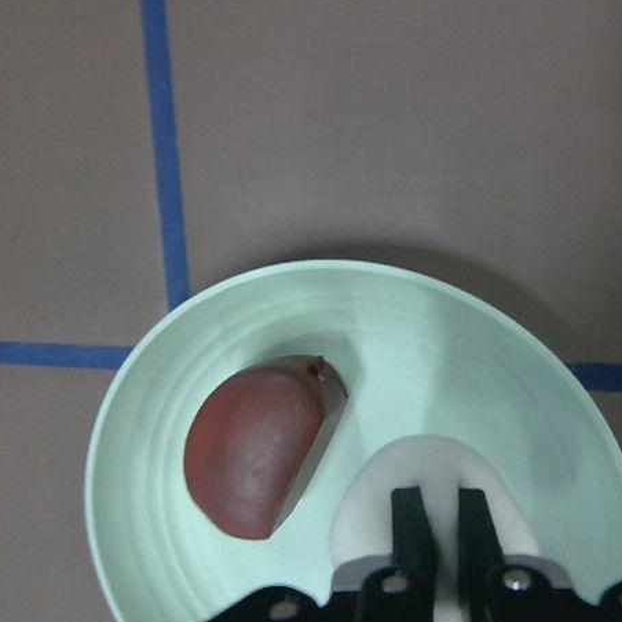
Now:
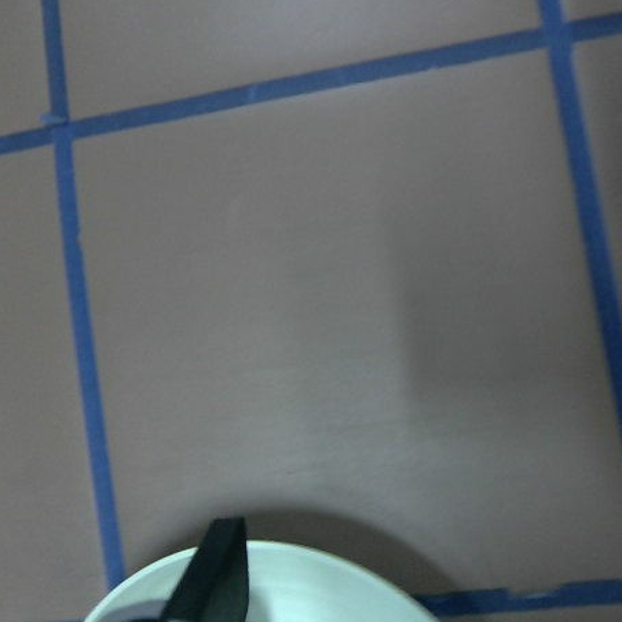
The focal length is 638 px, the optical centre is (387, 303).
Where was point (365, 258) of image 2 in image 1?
out of view
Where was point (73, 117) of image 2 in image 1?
out of view
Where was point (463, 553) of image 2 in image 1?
[609, 319]
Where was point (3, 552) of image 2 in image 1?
[48, 260]
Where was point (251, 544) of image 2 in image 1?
[355, 266]
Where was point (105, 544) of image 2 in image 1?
[168, 262]
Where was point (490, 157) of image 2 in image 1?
out of view
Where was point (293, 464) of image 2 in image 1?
[409, 189]
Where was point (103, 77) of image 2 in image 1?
out of view
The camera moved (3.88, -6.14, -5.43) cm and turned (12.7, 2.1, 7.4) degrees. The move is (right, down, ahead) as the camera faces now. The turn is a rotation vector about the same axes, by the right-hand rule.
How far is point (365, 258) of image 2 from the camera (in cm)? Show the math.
Same point in image 1: out of view, so can't triangulate
Depth by eye ≈ 28.4 cm
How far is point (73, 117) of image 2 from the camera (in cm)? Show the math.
Same point in image 1: out of view, so can't triangulate
Depth by eye ≈ 31.0 cm
